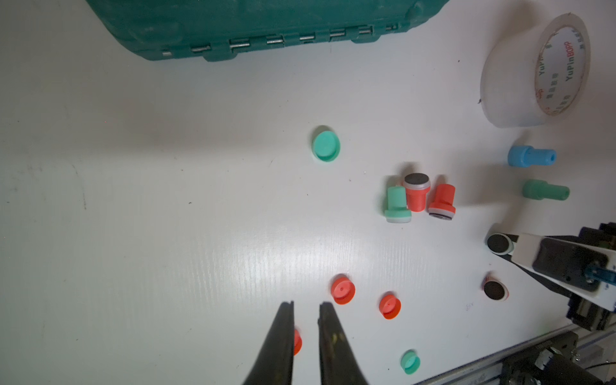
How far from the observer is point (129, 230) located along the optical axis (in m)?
0.170

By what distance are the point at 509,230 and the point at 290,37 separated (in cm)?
37.8

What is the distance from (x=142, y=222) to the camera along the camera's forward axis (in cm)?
17.1

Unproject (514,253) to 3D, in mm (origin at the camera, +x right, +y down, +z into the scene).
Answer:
(230, 64, 238)

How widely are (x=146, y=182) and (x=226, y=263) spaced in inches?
3.57

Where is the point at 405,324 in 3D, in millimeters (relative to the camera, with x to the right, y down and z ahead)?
(128, 161, 280)

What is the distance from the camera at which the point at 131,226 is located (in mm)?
170

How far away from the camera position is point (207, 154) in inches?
6.97

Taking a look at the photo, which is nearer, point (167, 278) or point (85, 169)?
point (85, 169)

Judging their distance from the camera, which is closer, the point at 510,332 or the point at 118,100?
the point at 118,100

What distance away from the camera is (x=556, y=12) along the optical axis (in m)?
0.267

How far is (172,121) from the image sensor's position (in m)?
0.166

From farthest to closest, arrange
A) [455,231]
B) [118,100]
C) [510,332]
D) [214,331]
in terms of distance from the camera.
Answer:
1. [510,332]
2. [455,231]
3. [214,331]
4. [118,100]

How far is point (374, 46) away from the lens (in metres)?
0.204

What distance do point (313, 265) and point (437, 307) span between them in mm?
200

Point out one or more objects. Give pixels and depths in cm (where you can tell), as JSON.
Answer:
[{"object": "capped green stamp", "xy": [545, 189], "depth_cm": 28.6}, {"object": "capped blue stamp", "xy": [529, 157], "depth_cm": 26.6}, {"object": "tape roll", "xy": [539, 73]}, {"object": "red cap", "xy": [296, 341]}]

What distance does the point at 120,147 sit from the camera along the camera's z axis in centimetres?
15.9
